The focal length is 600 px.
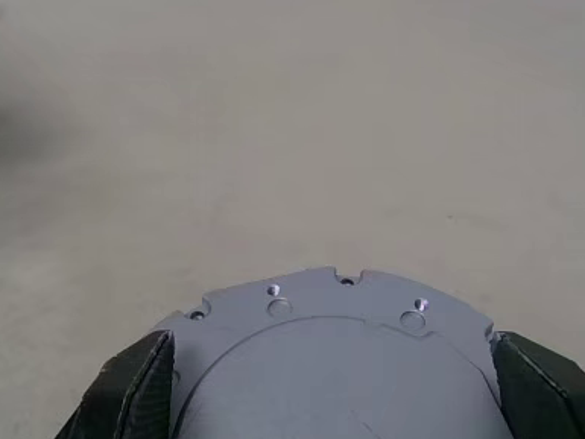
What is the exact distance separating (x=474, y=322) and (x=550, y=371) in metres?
0.024

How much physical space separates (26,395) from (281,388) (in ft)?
0.186

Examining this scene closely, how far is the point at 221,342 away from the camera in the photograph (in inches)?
4.07

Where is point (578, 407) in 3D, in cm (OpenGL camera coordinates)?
(3.6, -2.4, -7.5)

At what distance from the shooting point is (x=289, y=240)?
0.150 meters

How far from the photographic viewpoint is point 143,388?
0.080 m

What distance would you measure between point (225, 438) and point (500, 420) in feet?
0.139

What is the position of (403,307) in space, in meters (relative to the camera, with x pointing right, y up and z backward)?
(0.020, -0.016, -0.109)

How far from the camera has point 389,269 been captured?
14.5 cm

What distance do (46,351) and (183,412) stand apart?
0.047 m

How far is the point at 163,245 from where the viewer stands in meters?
0.148

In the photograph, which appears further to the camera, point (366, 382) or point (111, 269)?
point (111, 269)

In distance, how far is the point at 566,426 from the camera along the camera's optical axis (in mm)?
75

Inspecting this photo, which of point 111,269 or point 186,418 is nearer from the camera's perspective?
point 186,418

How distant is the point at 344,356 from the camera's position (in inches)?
3.90

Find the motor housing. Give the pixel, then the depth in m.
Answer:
(336, 432), 0.089 m

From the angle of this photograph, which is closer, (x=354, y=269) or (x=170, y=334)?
(x=170, y=334)

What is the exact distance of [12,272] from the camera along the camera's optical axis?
0.139 meters
